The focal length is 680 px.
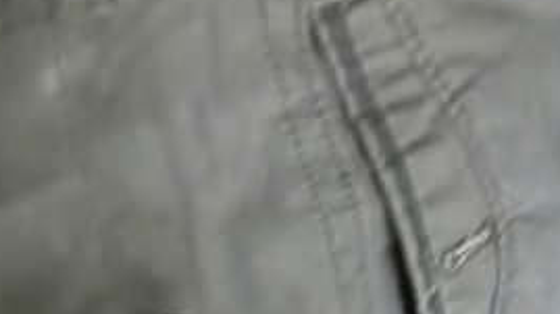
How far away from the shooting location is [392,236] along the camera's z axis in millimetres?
201

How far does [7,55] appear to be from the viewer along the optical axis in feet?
0.47

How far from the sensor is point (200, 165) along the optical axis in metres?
0.17

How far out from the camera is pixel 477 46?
203mm

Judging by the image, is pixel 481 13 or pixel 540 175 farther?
pixel 540 175

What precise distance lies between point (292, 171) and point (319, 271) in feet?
0.10

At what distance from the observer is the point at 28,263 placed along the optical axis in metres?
0.16

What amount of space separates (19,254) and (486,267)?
141 millimetres

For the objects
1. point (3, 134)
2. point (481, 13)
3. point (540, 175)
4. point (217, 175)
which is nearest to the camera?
point (3, 134)

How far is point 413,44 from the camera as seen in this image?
0.19 meters

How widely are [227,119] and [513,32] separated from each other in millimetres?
97

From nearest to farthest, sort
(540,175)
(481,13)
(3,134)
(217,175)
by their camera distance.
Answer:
(3,134) < (217,175) < (481,13) < (540,175)

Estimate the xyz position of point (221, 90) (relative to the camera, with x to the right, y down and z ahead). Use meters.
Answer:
(-0.015, -0.017, 0.169)

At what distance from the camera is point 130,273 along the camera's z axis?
0.17m

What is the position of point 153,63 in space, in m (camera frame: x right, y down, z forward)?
(-0.030, -0.022, 0.159)

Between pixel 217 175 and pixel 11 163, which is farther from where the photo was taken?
pixel 217 175

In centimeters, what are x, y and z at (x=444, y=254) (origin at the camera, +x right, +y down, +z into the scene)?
(5.0, 2.9, 21.0)

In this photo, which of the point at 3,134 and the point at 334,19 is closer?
the point at 3,134

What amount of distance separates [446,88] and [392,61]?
0.02 meters

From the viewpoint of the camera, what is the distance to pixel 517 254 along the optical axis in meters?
0.23

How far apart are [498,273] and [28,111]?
15.4 centimetres

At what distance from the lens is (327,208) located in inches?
7.48

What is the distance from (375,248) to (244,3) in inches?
3.21
